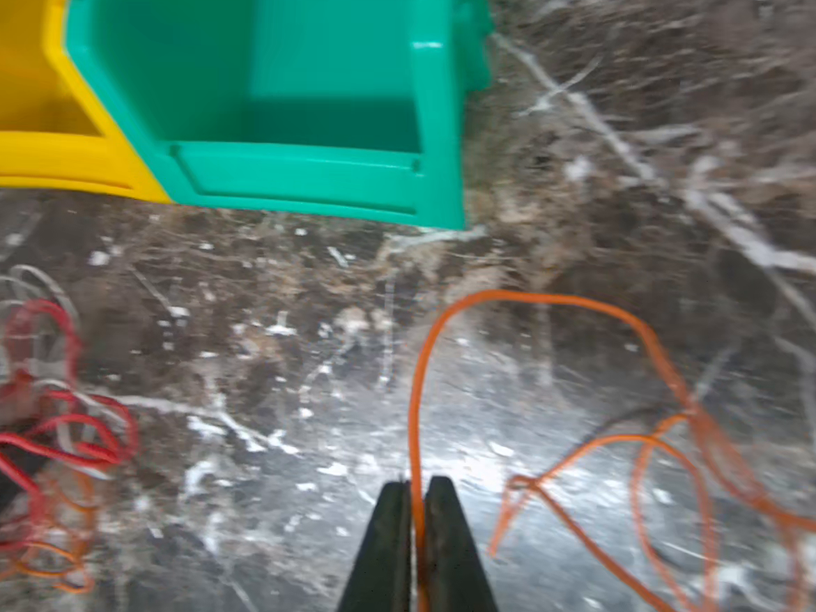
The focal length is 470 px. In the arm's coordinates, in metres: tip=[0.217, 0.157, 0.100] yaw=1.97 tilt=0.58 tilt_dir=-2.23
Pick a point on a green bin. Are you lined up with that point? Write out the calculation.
Green bin: at (292, 3)
Spot straight below the gripper: (491, 385)
Error right in the picture ~ -0.087 m
Error up in the picture ~ 0.151 m
Picture right, in the arm's axes = (cos(yaw), sin(yaw)) = (cos(1.97), sin(1.97)) = (-0.389, 0.921)
Picture up, in the arm's axes = (-sin(yaw), cos(yaw)) = (-0.921, -0.389)
Move = error right * picture right + error up * picture up = -0.087 * (-0.389, 0.921) + 0.151 * (-0.921, -0.389) = (-0.105, -0.139) m
Goal = tip + move = (0.217, 0.157) + (-0.105, -0.139) = (0.112, 0.018) m
Distance to move = sqrt((-0.105)**2 + (-0.139)**2) = 0.174 m
Lined up (within 0.02 m)? 0.174 >= 0.02, so no
